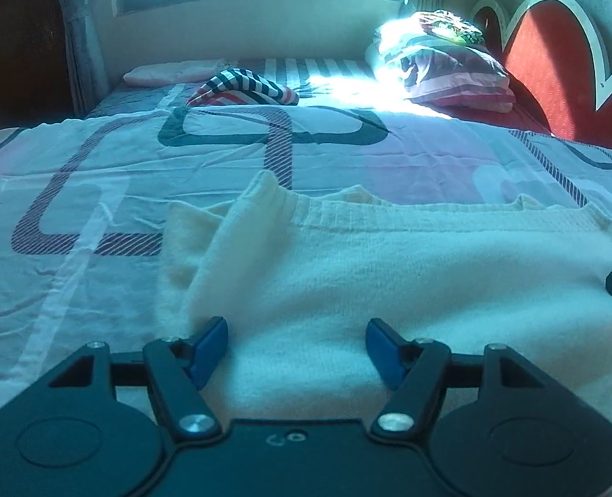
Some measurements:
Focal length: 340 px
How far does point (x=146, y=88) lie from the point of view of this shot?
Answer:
1312mm
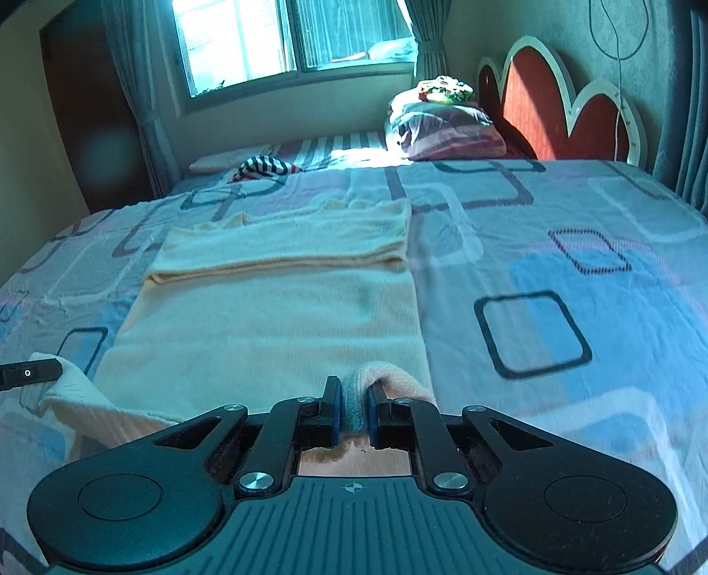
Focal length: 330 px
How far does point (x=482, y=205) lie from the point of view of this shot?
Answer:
482mm
